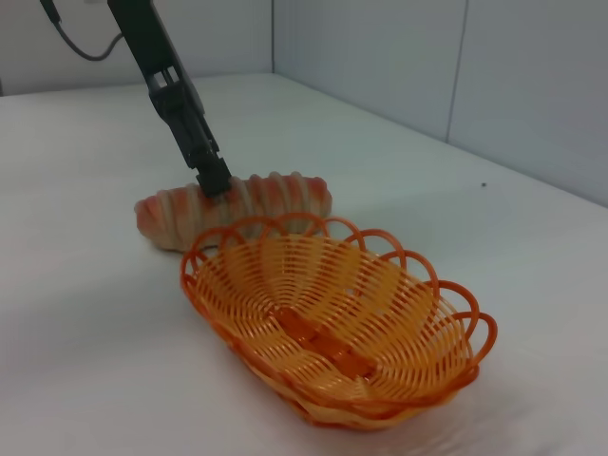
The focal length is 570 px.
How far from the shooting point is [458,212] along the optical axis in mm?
498

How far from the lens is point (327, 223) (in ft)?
1.509

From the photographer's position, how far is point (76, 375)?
304 mm

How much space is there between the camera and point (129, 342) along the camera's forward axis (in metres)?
0.330

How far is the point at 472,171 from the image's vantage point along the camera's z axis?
0.591 metres

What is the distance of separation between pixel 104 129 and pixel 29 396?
0.459m

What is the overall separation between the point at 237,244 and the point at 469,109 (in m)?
0.364

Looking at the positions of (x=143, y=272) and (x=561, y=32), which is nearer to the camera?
(x=143, y=272)

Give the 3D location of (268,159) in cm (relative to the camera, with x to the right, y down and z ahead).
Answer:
(-4.5, -7.5, 61.1)

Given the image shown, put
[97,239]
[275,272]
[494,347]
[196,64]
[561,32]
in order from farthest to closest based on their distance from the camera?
1. [196,64]
2. [561,32]
3. [97,239]
4. [275,272]
5. [494,347]

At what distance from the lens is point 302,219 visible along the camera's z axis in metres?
0.427

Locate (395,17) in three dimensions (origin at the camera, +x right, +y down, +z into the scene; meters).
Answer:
(0.104, -0.258, 0.706)

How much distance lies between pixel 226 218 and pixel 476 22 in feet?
1.198

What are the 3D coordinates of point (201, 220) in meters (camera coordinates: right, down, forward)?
(-0.076, -0.006, 0.403)

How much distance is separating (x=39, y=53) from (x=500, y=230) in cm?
68.8

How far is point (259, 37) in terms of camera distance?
0.975 m

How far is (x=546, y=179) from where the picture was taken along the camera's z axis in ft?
1.866

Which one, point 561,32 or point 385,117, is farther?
point 385,117

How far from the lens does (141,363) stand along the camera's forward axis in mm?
314

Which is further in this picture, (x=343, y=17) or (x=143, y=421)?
(x=343, y=17)

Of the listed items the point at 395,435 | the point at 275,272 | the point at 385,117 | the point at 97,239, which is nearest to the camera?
the point at 395,435

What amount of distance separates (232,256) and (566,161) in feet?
1.147

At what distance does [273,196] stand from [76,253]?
148 millimetres
